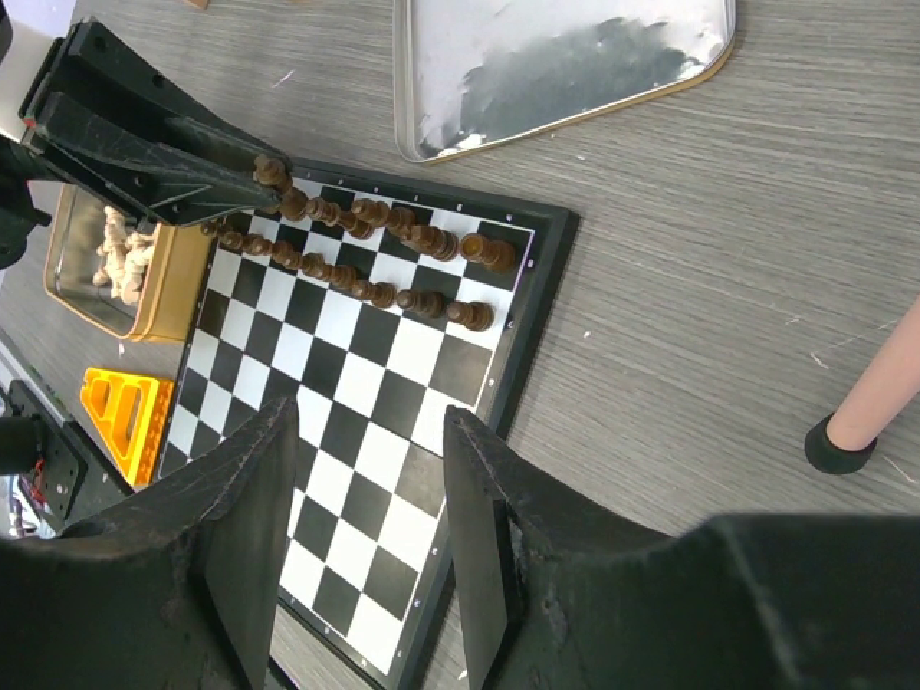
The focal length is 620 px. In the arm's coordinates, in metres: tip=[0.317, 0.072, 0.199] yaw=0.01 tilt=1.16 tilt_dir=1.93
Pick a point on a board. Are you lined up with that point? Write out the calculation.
Board: pixel (373, 365)
Spot straight below the gripper: (613, 430)
Offset right in the picture ~ -0.134 m
Offset up in the picture ~ 0.038 m
Picture right, in the arm's axes = (cos(yaw), sin(yaw)) = (cos(0.01), sin(0.01)) = (1.000, 0.010)
Picture up, in the arm's axes = (-sin(yaw), cos(yaw)) = (-0.010, 1.000)
Move = offset right * picture right + offset up * picture up = -0.134 * (1.000, 0.010) + 0.038 * (-0.010, 1.000) = (-0.134, 0.037) m
Goal = tip + move = (0.317, 0.072) + (-0.134, 0.037) = (0.183, 0.109) m
Distance to move = sqrt((-0.134)**2 + 0.037**2) = 0.139 m
Lined up (within 0.02 m)? 0.139 >= 0.02, so no
